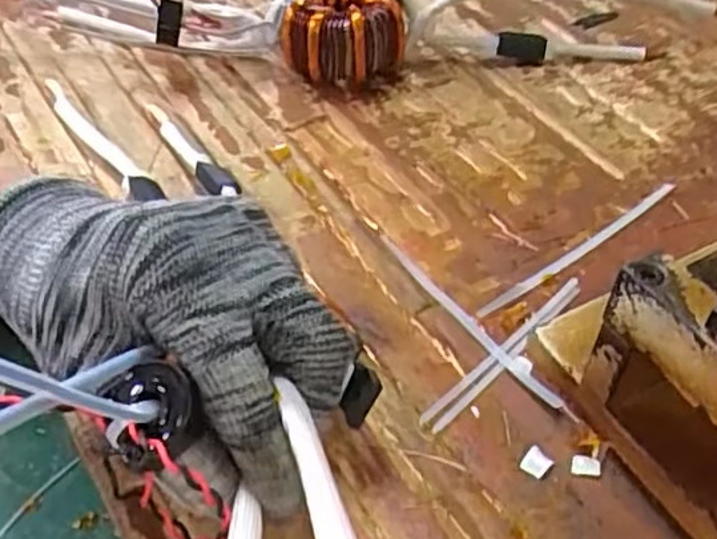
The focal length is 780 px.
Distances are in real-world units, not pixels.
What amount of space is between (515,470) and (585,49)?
314mm

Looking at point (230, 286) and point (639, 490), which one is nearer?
point (230, 286)

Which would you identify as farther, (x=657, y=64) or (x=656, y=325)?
(x=657, y=64)

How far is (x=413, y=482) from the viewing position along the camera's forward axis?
1.032ft

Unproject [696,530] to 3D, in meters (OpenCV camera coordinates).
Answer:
(0.129, 0.099, 0.293)

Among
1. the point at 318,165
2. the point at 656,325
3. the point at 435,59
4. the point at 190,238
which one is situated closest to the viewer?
the point at 190,238

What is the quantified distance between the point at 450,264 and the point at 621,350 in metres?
0.121

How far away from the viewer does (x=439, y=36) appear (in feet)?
1.688

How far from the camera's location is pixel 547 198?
0.431 meters

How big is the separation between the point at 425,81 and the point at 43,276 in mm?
336

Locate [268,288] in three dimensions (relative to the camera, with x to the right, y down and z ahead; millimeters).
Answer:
(-25, 5, 219)

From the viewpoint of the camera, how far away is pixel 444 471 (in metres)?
0.318

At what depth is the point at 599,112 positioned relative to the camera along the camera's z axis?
488 mm

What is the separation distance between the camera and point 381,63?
50.2cm

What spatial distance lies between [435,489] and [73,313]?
166 millimetres

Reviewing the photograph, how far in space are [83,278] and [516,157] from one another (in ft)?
0.991

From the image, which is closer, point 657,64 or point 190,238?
point 190,238

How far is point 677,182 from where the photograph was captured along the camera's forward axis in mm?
438

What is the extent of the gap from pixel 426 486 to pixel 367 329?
85mm

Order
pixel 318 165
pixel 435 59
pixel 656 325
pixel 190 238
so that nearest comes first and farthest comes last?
pixel 190 238
pixel 656 325
pixel 318 165
pixel 435 59

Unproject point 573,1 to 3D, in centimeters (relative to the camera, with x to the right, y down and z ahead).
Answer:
(15.3, -18.9, 56.4)

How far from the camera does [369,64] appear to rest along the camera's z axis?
0.494 meters

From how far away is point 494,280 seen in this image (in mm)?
391
